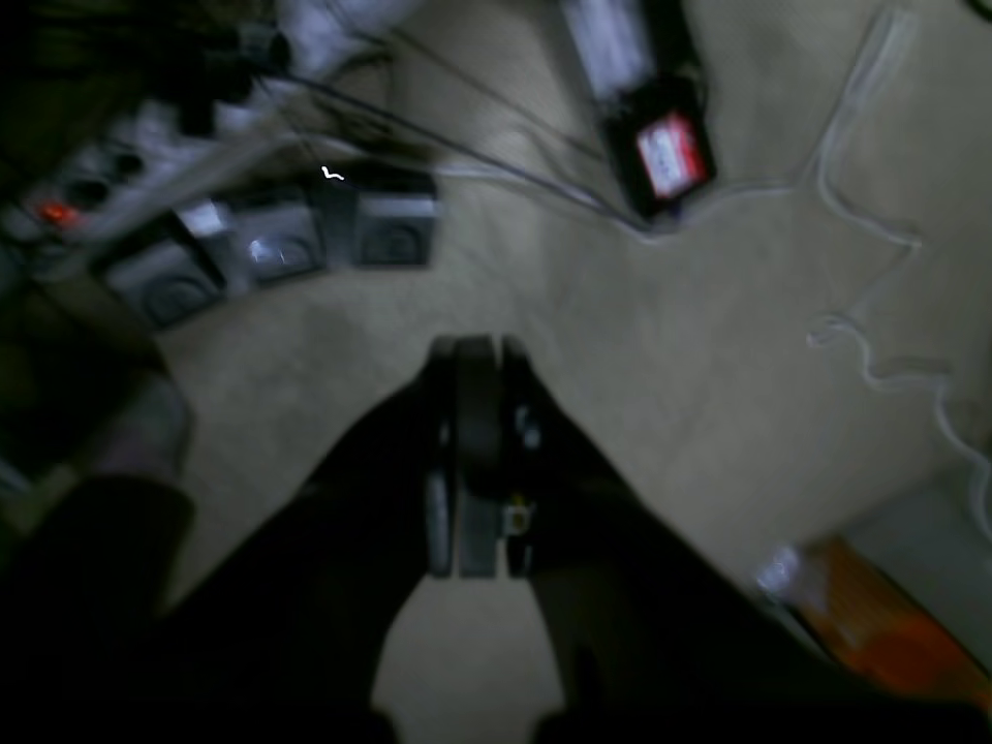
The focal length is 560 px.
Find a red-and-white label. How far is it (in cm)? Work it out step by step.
Location: (668, 141)
Edge pixels: (659, 120), (684, 190)
Span in pixels = √((684 - 659)² + (190 - 120)²) = 74 px
Real span ≈ 8.3 cm
Distance = focal length × real span / span in pixels = 560 × 8.3 / 74 = 62.8 cm
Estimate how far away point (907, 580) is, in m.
1.242
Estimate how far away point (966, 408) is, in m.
1.221
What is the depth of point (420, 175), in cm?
63.9
